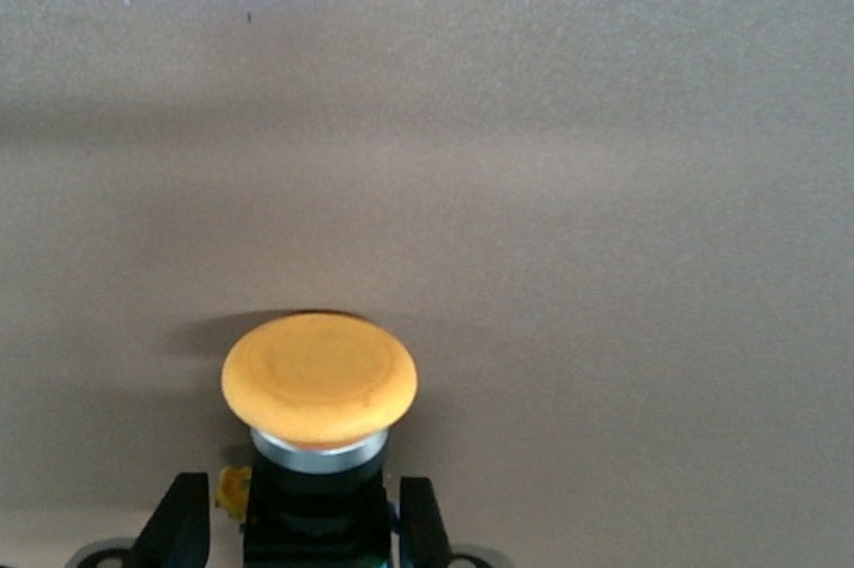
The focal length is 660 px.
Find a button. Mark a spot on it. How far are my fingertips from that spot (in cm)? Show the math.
Where the fingertips would meet: at (302, 537), depth ≈ 16.4 cm
Button: at (315, 382), depth ≈ 13.0 cm
Ahead = object depth − fingertip depth = 13.0 − 16.4 = -3.4 cm
Right of the fingertips ≈ 0.5 cm
Down from the fingertips ≈ -4.3 cm
Total distance = √(ahead² + right² + down²) = √((-3.4)² + 0.5² + (-4.3)²) = 5.5 cm
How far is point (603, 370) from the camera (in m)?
0.155
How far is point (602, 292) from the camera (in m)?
0.146
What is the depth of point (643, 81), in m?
0.127
